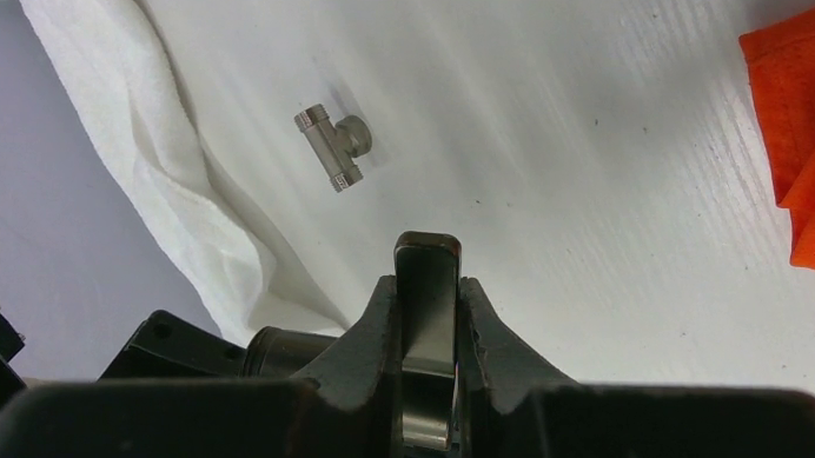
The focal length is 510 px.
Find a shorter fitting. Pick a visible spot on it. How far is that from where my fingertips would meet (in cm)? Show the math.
Where the fingertips would meet: pixel (433, 286), depth ≈ 15.0 cm
Shorter fitting: pixel (339, 141), depth ≈ 30.6 cm
Ahead = object depth − fingertip depth = 30.6 − 15.0 = 15.6 cm
Right of the fingertips ≈ -5.8 cm
Down from the fingertips ≈ -6.9 cm
Straight-line distance = √(ahead² + right² + down²) = √(15.6² + (-5.8)² + (-6.9)²) = 18.0 cm
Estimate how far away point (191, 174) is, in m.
0.475
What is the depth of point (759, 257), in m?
0.198
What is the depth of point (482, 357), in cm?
8.7
